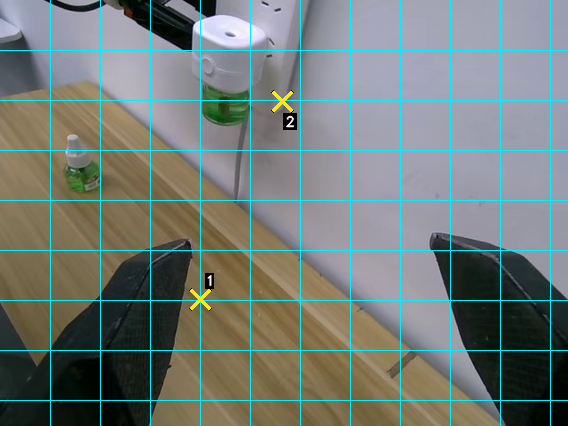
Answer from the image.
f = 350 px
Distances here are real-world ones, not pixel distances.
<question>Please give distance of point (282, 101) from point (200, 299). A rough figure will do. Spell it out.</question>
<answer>Twenty-three centimetres.</answer>
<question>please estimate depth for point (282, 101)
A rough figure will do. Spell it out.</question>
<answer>Thirty-five centimetres.</answer>
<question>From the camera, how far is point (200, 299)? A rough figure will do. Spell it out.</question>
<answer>Thirty-nine centimetres.</answer>
